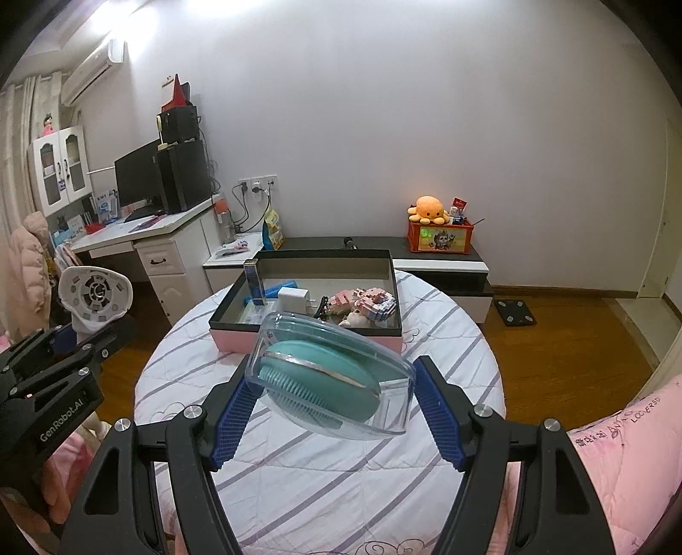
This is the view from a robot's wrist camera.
Prompt: What's the depth to the round bed @ <341, 470> in mm? Don't use digits.
Response: Two hundred twenty-seven millimetres

Prompt: Range to point <458, 111> in mm? Don't use digits.
Response: One thousand twenty-one millimetres

Prompt: How far back from the lens is point <368, 115> in mm? Don't use digits.
Response: One thousand one hundred fifteen millimetres

Prompt: Measure how far point <490, 273> and the round bed @ <341, 470> are from each other. I need it in mm. Don't use digits.
Response: One thousand six hundred seventy-eight millimetres

Prompt: Find the distance between point <490, 273> and the camera. I need it in mm. Don't use digits.
Response: One thousand five hundred twenty-two millimetres

